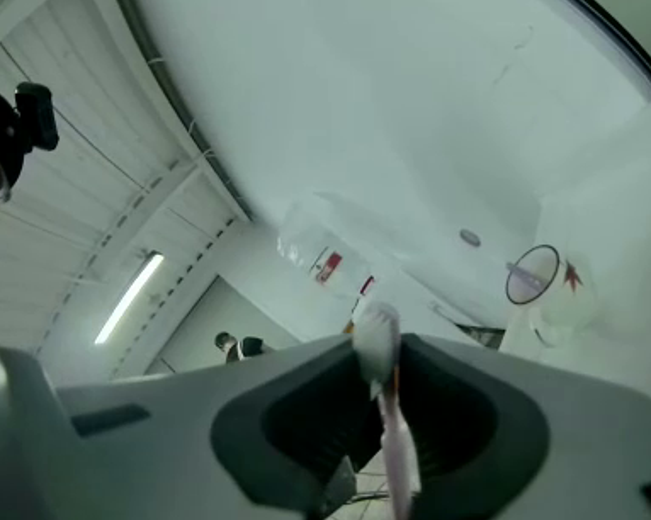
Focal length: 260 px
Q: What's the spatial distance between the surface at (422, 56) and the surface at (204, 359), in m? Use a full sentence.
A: The straight-line distance between the surface at (422, 56) and the surface at (204, 359) is 4.48 m.
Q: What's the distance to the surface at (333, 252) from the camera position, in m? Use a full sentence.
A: In this image, the depth of the surface at (333, 252) is roughly 1.27 m.
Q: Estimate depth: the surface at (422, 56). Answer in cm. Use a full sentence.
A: From the viewpoint of this photo, the surface at (422, 56) is 33 cm away.
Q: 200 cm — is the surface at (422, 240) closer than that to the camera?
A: Yes.
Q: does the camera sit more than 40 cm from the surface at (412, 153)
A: Yes.
